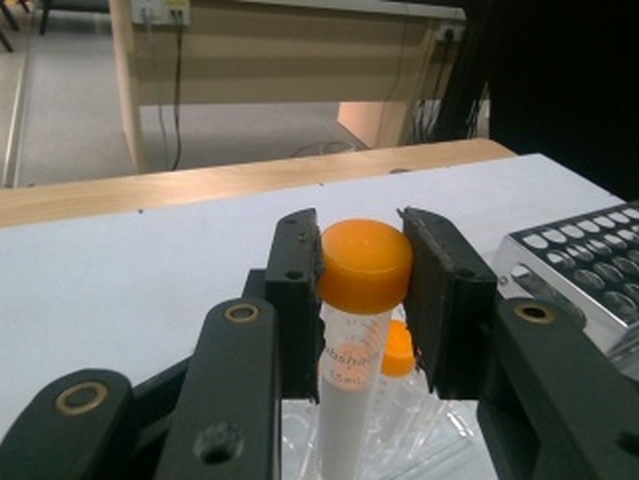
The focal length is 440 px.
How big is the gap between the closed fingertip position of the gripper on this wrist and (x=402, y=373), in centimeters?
7.6

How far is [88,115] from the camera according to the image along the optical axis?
2.15 meters

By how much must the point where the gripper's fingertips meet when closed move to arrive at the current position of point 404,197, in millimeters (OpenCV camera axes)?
(91, -52, 398)

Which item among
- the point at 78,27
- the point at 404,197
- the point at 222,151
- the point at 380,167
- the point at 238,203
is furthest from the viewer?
the point at 78,27

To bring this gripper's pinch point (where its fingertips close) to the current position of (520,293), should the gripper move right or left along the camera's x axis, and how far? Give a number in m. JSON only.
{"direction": "right", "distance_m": 0.146}

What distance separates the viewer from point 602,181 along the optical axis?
3.967ft

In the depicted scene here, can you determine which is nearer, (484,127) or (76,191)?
(76,191)

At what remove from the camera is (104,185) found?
475 millimetres

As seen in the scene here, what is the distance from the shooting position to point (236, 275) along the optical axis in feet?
1.19

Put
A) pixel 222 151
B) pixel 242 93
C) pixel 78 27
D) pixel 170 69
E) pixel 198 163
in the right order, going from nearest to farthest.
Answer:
pixel 170 69, pixel 242 93, pixel 198 163, pixel 222 151, pixel 78 27

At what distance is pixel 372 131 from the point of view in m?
2.16

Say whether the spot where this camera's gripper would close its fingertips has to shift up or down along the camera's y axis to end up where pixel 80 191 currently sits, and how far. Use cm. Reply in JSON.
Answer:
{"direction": "up", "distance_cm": 5.4}

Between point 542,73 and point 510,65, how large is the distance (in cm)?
13.5

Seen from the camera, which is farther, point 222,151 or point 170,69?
point 222,151

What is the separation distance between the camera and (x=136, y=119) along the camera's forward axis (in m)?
1.53

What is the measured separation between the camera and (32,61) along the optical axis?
8.728ft

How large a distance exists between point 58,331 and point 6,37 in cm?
362.1

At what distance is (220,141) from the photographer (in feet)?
6.99

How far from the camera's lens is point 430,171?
0.57 meters

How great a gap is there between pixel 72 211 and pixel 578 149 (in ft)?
4.33

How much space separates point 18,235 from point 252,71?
134.5 cm

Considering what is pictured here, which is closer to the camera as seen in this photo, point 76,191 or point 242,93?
point 76,191

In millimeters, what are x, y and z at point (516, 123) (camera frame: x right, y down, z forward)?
(660, -392, 1456)

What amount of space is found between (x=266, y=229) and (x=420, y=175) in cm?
24.1

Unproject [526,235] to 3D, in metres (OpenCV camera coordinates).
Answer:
(0.162, -0.004, 0.341)

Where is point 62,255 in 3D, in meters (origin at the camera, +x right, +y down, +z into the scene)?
(-0.209, 0.012, 0.349)

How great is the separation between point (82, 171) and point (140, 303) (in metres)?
1.66
